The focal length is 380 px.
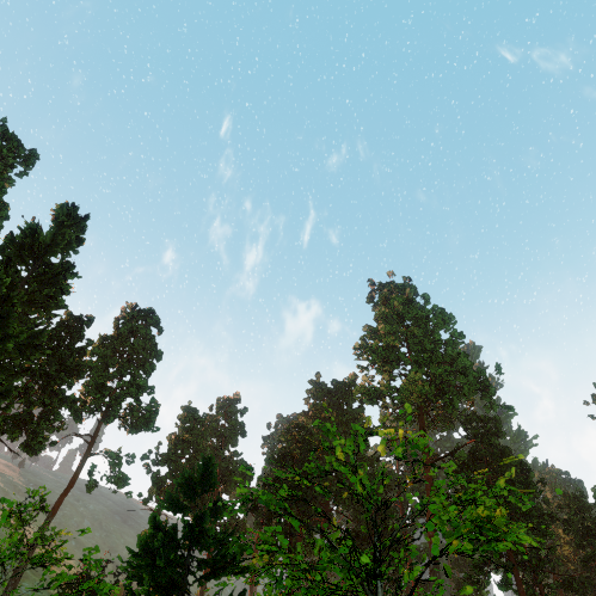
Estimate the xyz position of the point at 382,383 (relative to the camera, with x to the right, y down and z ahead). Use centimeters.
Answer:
(1194, 1223, 5292)

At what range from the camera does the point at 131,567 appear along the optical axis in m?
17.5

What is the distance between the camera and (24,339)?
1161 inches

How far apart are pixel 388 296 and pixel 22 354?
50.7 m

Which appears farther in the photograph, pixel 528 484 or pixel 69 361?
pixel 528 484

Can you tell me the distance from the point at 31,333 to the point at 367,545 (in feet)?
144

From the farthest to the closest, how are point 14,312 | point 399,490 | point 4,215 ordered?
point 399,490, point 4,215, point 14,312

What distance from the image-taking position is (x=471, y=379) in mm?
43443

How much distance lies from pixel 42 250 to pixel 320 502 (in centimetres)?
4264

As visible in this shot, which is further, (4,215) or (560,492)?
(4,215)

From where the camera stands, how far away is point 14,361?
98.4 feet

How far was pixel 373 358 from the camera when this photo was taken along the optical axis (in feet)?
172

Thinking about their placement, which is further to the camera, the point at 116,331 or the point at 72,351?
the point at 116,331

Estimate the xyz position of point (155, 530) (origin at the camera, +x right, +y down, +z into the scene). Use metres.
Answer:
(-7.20, 11.90, 18.71)

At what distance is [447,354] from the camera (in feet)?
167

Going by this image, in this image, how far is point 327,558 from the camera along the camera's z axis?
466 inches

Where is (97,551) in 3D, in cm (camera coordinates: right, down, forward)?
(-538, 683, 985)

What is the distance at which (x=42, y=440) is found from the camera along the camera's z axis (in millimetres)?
29521

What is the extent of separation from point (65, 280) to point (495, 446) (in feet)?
163

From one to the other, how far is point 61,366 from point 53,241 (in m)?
11.1

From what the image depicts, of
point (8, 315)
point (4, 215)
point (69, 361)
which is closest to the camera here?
point (8, 315)

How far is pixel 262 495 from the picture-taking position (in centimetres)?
1304

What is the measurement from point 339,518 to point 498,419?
3850cm
